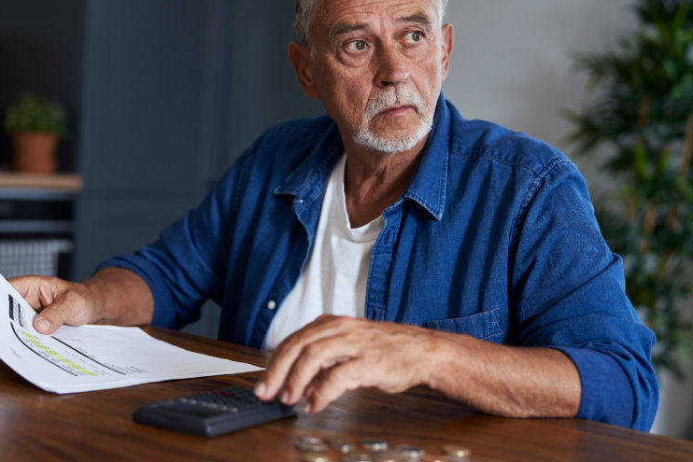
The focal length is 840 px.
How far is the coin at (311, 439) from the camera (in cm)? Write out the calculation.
Endpoints: (296, 439), (322, 440)
Actual span ≈ 2.3 cm
Apparent span = √((322 − 296)² + (440 − 439)²) = 26 px
Distance = focal length × actual span ÷ apparent span = 840 × 2.3 ÷ 26 = 74.3 cm
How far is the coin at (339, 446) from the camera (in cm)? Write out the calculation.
Endpoints: (329, 438), (351, 451)
Actual span ≈ 2.2 cm
Apparent span = √((351 − 329)² + (451 − 438)²) = 26 px
Distance = focal length × actual span ÷ apparent span = 840 × 2.2 ÷ 26 = 71.1 cm
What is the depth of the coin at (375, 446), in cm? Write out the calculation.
Endpoints: (359, 445), (388, 446)
Actual span ≈ 2.5 cm
Apparent span = √((388 − 359)² + (446 − 445)²) = 29 px
Distance = focal length × actual span ÷ apparent span = 840 × 2.5 ÷ 29 = 72.4 cm
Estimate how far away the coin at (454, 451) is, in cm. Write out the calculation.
Endpoints: (442, 449), (470, 453)
Actual span ≈ 2.5 cm
Apparent span = √((470 − 442)² + (453 − 449)²) = 28 px
Distance = focal length × actual span ÷ apparent span = 840 × 2.5 ÷ 28 = 75.0 cm
